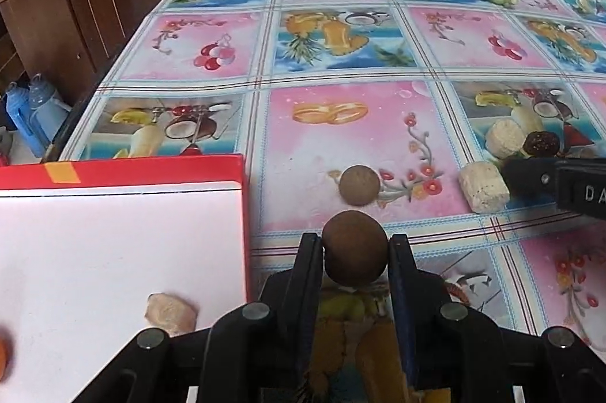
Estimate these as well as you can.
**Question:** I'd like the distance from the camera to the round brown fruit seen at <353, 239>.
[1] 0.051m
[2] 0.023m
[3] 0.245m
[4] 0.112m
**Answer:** [4] 0.112m

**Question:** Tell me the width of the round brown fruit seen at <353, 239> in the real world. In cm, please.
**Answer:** 2.0cm

